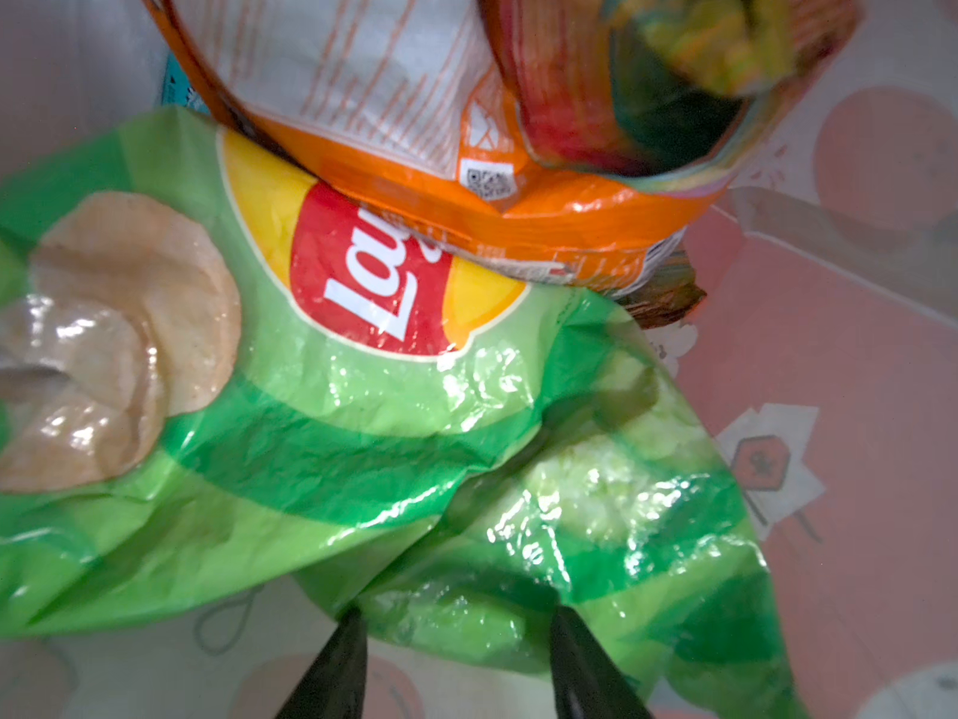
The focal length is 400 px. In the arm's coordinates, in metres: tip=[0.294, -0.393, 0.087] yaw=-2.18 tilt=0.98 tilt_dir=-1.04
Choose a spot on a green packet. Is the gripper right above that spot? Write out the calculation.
Green packet: at (442, 443)
Going straight down, the gripper lands at: (450, 626)
Error right in the image: about -0.010 m
Error up in the image: about 0.037 m
Image right, in the arm's axes = (cos(yaw), sin(yaw)) = (cos(-2.18), sin(-2.18)) = (-0.572, -0.820)
Image up, in the arm's axes = (-sin(yaw), cos(yaw)) = (0.820, -0.572)
Move = error right * image right + error up * image up = -0.010 * (-0.572, -0.820) + 0.037 * (0.820, -0.572) = (0.036, -0.013) m
Target = tip + move = (0.294, -0.393) + (0.036, -0.013) = (0.330, -0.406) m
Length of the move = sqrt(0.036^2 + (-0.013)^2) = 0.038 m
Lined up (within 0.02 m)? 0.038 >= 0.02, so no
